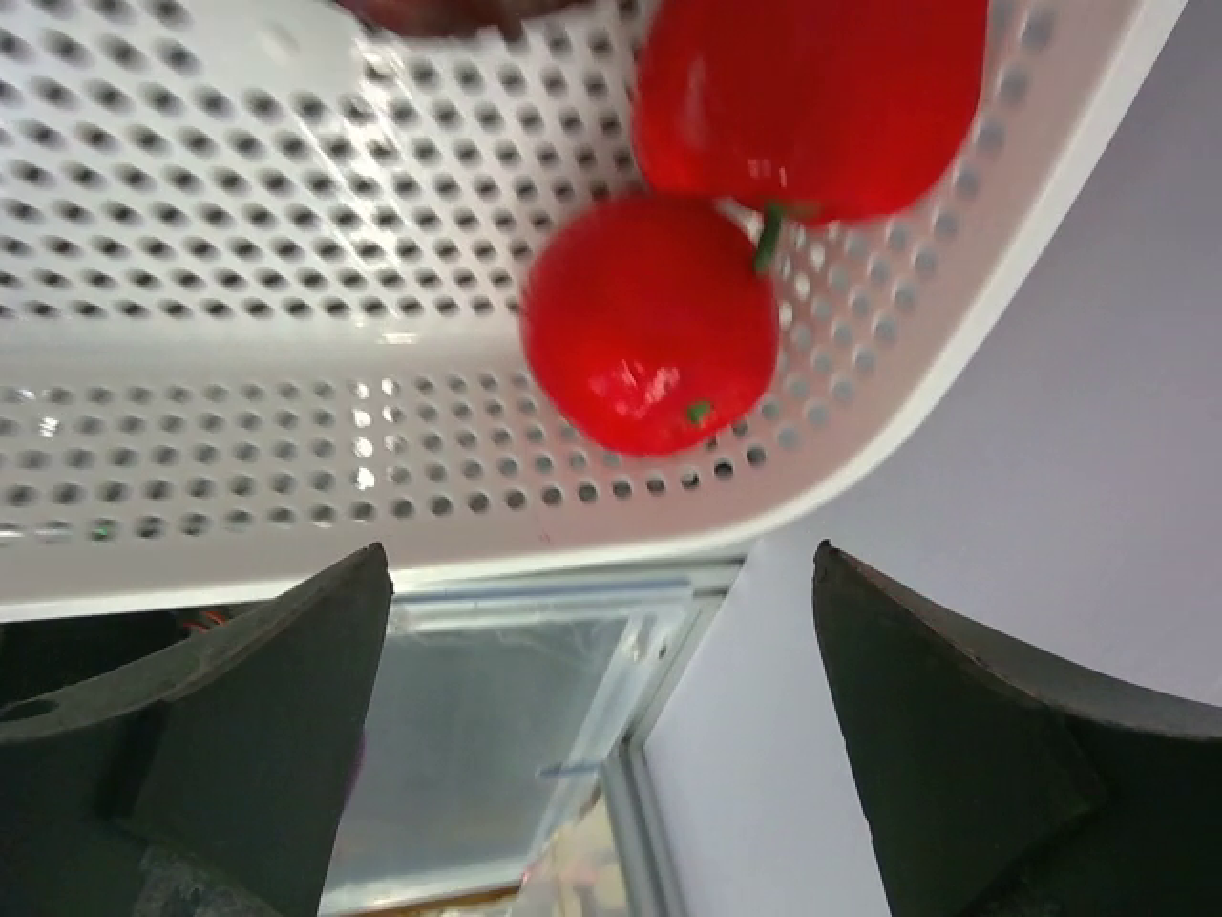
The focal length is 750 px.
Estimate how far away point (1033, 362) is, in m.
0.23
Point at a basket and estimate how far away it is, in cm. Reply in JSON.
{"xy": [277, 218], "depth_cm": 21.8}
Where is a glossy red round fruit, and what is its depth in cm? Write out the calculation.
Pixel: (652, 325)
Opposite edges: (580, 215), (721, 427)
Size in the image = √((721 − 580)² + (427 − 215)²) = 255 px
Actual size ≈ 7.3 cm
Depth = focal length × actual size / size in the image = 750 × 7.3 / 255 = 21.5 cm
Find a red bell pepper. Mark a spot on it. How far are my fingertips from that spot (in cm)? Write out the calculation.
Where the fingertips would meet: pixel (597, 565), depth ≈ 14.9 cm
Red bell pepper: pixel (821, 109), depth ≈ 15.5 cm
Forward = object depth − fingertip depth = 15.5 − 14.9 = 0.6 cm
Right of the fingertips ≈ 4.7 cm
Down from the fingertips ≈ -9.4 cm
Total distance = √(forward² + right² + down²) = √(0.6² + 4.7² + (-9.4)²) = 10.5 cm
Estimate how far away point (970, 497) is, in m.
0.26
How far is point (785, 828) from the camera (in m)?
0.39
